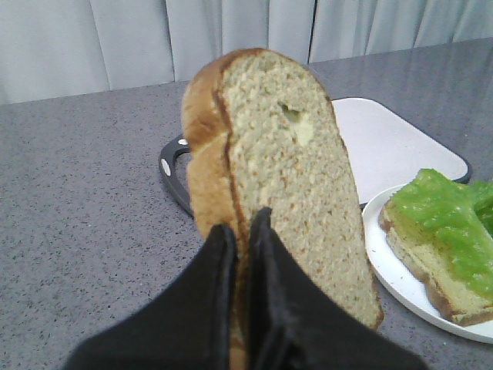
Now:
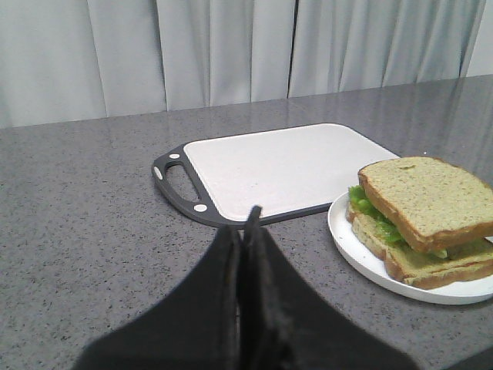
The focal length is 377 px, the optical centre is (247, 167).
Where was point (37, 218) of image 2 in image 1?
[34, 222]
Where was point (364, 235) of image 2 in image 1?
[402, 251]
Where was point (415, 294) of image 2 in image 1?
[463, 333]
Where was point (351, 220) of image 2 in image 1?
[386, 230]
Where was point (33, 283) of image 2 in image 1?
[29, 307]
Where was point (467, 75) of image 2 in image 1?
out of view
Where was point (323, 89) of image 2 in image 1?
[348, 52]
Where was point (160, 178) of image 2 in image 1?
[168, 174]
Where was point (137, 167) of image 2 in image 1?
[143, 155]
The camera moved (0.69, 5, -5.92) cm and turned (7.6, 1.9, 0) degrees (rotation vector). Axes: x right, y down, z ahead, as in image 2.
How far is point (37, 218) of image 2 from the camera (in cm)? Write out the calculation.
Match in image 1: (34, 222)
Lens distortion: small
Without the rotation = (34, 222) rotated by (-7.6, -1.9, 0) degrees = (11, 276)
Parallax in y = 276 - 218 = 58 px
Pixels from centre = 276 - 167 = 109 px
Depth = (focal length · move down - pixels from centre · move ahead) / parallax = (377 · 5 - 109 · (-5.92)) / 58 = (1885 - (-645.28)) / 58 = 2530.28 / 58 = 43.6 cm
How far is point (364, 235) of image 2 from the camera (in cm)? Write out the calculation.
Match in image 1: (402, 251)
Lens distortion: small
Without the rotation = (402, 251) rotated by (-7.6, -1.9, 0) degrees = (393, 304)
Parallax in y = 304 - 235 = 69 px
Pixels from centre = 304 - 167 = 137 px
Depth = (focal length · move down - pixels from centre · move ahead) / parallax = (377 · 5 - 137 · (-5.92)) / 69 = (1885 - (-811.04)) / 69 = 2696.04 / 69 = 39.1 cm
